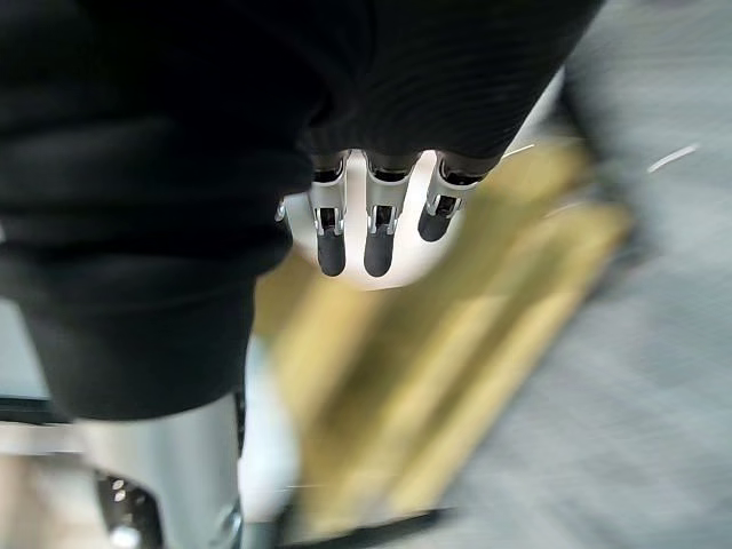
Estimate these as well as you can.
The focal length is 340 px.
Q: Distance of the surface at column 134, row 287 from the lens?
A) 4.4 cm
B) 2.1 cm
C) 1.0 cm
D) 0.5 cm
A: A
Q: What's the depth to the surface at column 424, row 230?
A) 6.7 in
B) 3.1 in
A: A
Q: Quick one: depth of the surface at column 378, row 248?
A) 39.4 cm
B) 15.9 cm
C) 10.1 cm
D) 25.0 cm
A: B
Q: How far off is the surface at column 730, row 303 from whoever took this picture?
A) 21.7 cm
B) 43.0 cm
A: B
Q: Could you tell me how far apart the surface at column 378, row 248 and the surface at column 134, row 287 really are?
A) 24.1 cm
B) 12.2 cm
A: B
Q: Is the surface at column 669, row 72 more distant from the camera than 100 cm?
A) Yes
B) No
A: B
